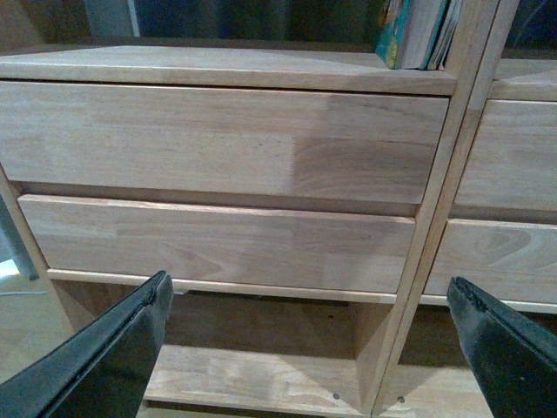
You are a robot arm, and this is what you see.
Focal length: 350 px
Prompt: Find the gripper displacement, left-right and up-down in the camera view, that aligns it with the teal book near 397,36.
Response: right by 4.9 inches, up by 1.9 inches

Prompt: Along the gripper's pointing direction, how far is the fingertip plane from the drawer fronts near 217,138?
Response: approx. 12.4 inches

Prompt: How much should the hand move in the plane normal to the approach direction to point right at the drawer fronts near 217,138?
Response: left by 3.1 inches, down by 2.3 inches

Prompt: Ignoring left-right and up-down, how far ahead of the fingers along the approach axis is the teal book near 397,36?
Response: approx. 13.8 inches

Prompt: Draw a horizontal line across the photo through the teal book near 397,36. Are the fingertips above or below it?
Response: below

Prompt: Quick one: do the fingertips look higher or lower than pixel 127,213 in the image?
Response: lower

